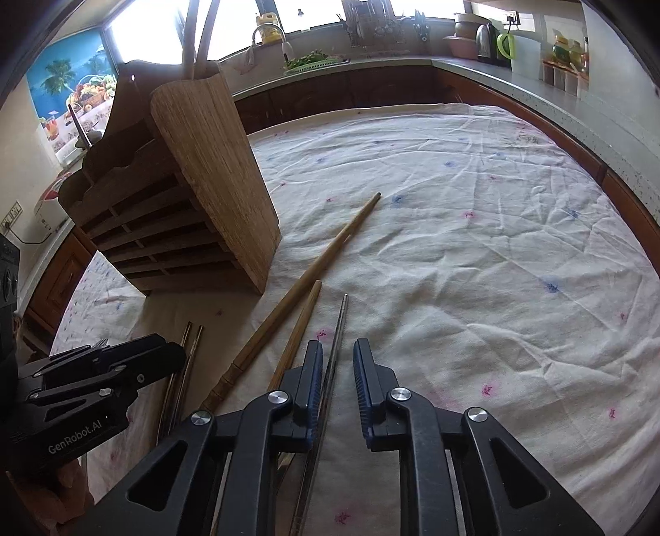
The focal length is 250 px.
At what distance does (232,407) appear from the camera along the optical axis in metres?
0.119

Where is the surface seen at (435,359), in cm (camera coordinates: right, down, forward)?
(4.9, 3.7, 11.4)

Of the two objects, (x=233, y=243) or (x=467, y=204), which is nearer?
(x=233, y=243)

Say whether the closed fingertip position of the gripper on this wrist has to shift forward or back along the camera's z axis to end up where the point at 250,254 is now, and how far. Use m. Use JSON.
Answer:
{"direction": "forward", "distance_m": 0.020}

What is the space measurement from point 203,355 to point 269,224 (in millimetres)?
101

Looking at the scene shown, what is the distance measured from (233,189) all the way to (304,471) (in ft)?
0.493

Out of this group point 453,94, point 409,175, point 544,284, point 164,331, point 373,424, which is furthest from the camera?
point 453,94

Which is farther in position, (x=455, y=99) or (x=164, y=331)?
(x=455, y=99)

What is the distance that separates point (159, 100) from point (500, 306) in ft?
0.642

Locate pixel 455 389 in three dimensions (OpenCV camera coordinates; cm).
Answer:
(5.6, 5.0, 10.2)

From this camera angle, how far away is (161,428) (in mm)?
114

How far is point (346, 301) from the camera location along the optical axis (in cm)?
14.6

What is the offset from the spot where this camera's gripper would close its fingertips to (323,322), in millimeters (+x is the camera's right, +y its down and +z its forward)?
(-8, -14, 12)

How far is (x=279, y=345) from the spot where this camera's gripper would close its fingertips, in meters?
0.034

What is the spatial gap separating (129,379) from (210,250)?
8.6 centimetres

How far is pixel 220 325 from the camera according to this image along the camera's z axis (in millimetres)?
154

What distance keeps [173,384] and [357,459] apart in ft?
0.406

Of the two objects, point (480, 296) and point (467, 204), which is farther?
point (467, 204)

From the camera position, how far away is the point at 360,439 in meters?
0.099

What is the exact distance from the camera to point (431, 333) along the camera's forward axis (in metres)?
0.122

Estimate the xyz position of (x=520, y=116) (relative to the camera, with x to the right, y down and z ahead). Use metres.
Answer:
(0.360, -0.323, 0.314)

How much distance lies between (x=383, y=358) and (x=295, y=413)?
59 mm

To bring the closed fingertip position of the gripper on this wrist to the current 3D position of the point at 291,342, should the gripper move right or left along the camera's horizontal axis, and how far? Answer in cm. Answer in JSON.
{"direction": "left", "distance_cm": 2.5}

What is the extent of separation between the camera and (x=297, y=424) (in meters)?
0.071

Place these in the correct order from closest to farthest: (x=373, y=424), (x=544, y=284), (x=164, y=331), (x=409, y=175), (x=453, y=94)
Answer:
(x=373, y=424)
(x=544, y=284)
(x=164, y=331)
(x=409, y=175)
(x=453, y=94)

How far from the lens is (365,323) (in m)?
0.134

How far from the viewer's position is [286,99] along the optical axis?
0.886m
